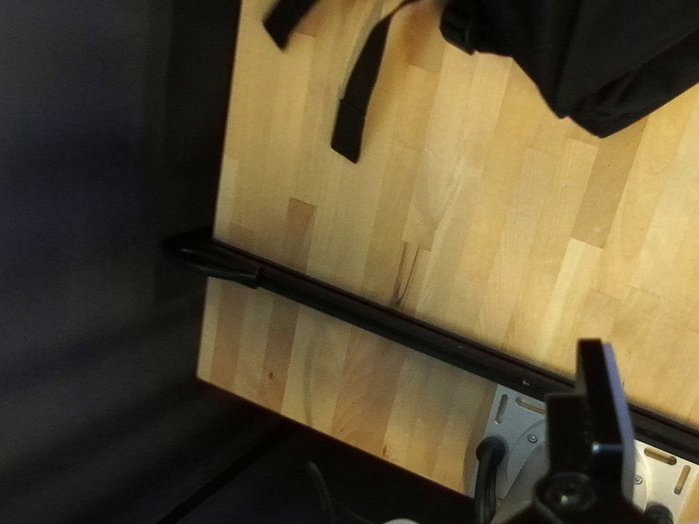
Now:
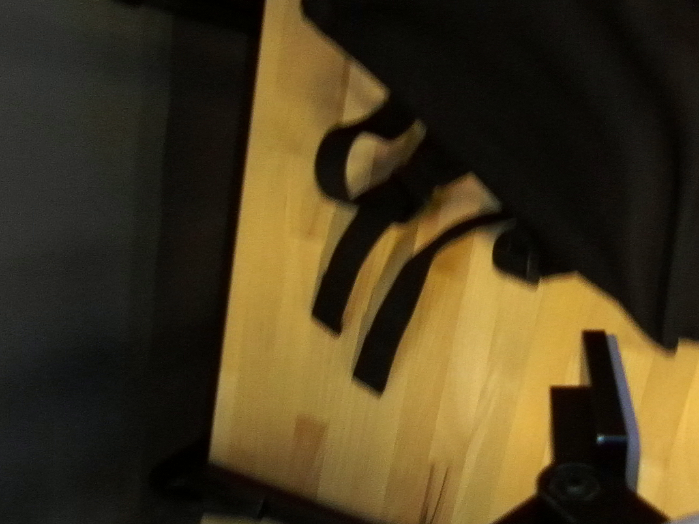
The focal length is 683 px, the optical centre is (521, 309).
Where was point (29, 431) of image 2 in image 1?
[57, 201]
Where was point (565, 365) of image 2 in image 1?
[522, 156]
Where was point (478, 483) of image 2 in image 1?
[443, 262]
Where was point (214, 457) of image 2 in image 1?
[218, 234]
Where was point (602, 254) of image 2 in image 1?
[547, 28]
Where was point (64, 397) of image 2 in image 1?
[87, 176]
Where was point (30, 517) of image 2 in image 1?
[59, 280]
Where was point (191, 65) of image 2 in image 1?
out of view
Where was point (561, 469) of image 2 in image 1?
on the gripper
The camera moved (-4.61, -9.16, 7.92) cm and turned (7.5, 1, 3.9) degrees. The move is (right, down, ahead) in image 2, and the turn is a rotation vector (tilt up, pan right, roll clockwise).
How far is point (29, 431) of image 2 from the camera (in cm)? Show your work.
Match in image 1: (57, 201)
Lens distortion: small
With the camera's turn undone = (57, 201) rotated by (-7.5, -1, -3.9) degrees = (40, 323)
Parallax in y = 323 - 431 = -108 px
Pixels from centre = 323 - 309 = 14 px
Depth = (focal length * move down - pixels from centre * move ahead) / parallax = (683 * (-9.16) - 14 * 7.92) / (-108) = (-6256.28 - 110.88) / (-108) = -6367.16 / (-108) = 59.0 cm
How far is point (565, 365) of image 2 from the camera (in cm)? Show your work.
Match in image 1: (522, 156)
Lens distortion: small
With the camera's turn undone = (522, 156) rotated by (-7.5, -1, -3.9) degrees = (503, 248)
Parallax in y = 248 - 365 = -117 px
Pixels from centre = 248 - 309 = -61 px
Depth = (focal length * move down - pixels from centre * move ahead) / parallax = (683 * (-9.16) - (-61) * 7.92) / (-117) = (-6256.28 - (-483.12)) / (-117) = -5773.16 / (-117) = 49.3 cm
